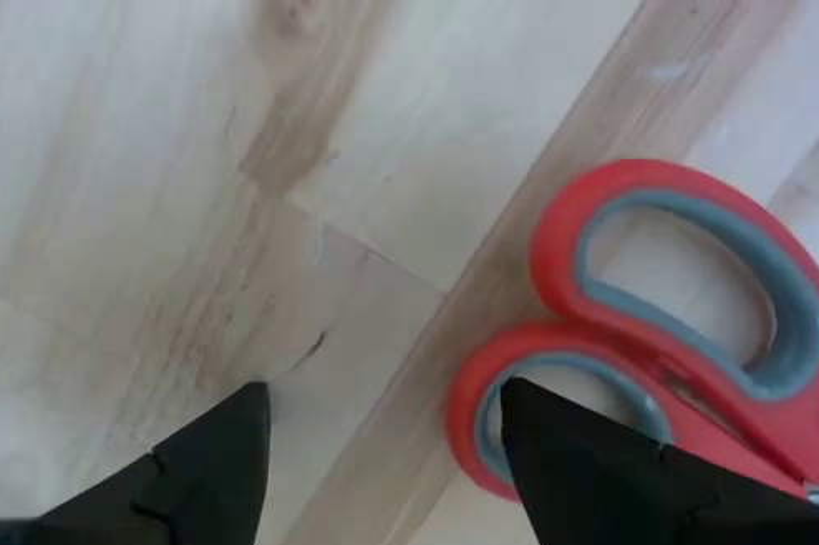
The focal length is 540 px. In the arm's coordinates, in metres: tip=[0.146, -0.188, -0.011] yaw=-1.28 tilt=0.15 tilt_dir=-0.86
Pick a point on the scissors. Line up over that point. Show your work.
Scissors: at (617, 338)
Where the gripper would land: (376, 385)
Offset right in the image: about 0.045 m
Offset up in the image: about 0.012 m
Image right, in the arm's axes = (cos(yaw), sin(yaw)) = (cos(-1.28), sin(-1.28)) = (0.287, -0.958)
Image up, in the arm's axes = (-sin(yaw), cos(yaw)) = (0.958, 0.287)
Move = offset right * image right + offset up * image up = 0.045 * (0.287, -0.958) + 0.012 * (0.958, 0.287) = (0.024, -0.040) m
Goal = tip + move = (0.146, -0.188) + (0.024, -0.040) = (0.170, -0.228) m
Distance to move = sqrt(0.024^2 + (-0.040)^2) = 0.047 m
Lined up before moving (within 0.02 m)? 0.047 >= 0.02, so no
